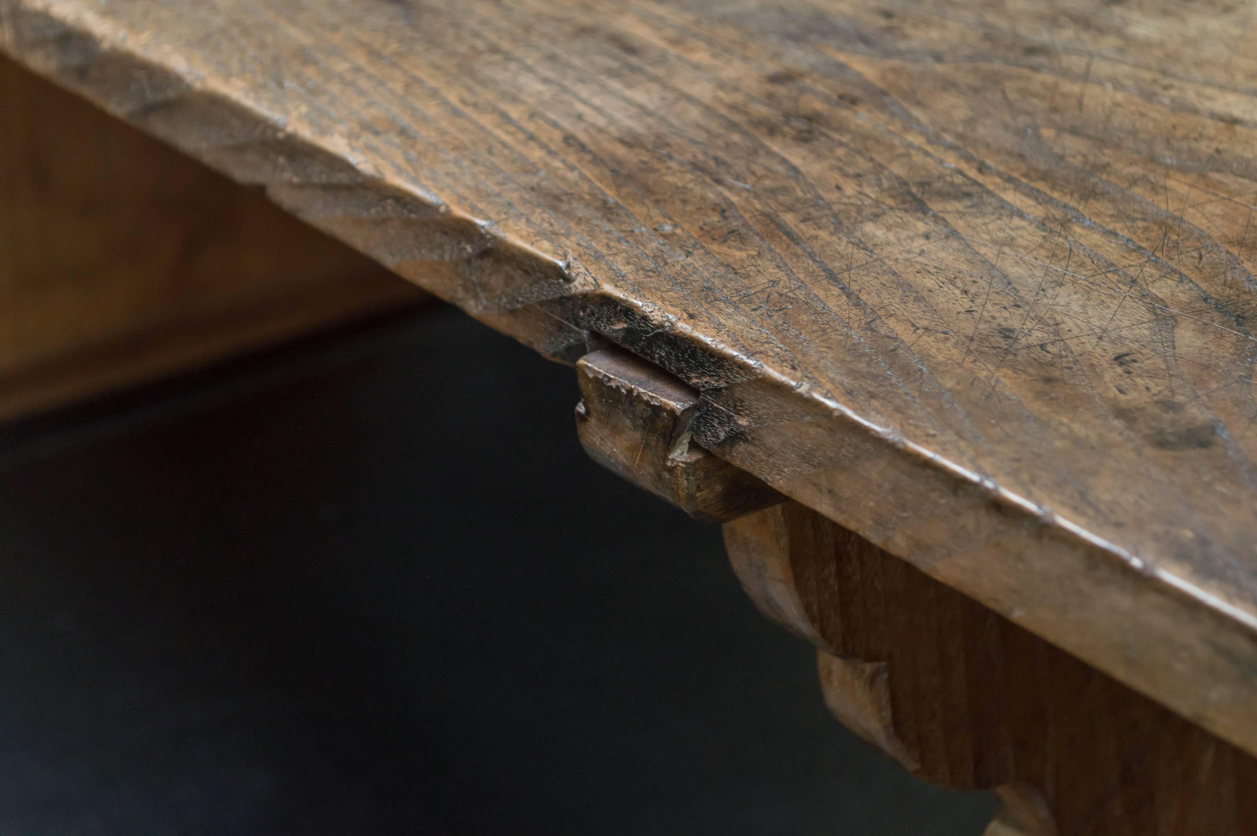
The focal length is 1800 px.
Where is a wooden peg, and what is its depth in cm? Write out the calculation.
Position in the image: (659, 439)
Endpoints: (576, 366), (744, 514)
Size in pixels = √((744 - 576)² + (514 - 366)²) = 224 px
Actual size ≈ 5.5 cm
Distance = focal length × actual size / size in pixels = 1800 × 5.5 / 224 = 44.2 cm
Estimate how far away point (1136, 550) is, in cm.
35.7
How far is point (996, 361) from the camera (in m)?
0.414
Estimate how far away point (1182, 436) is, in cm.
39.0
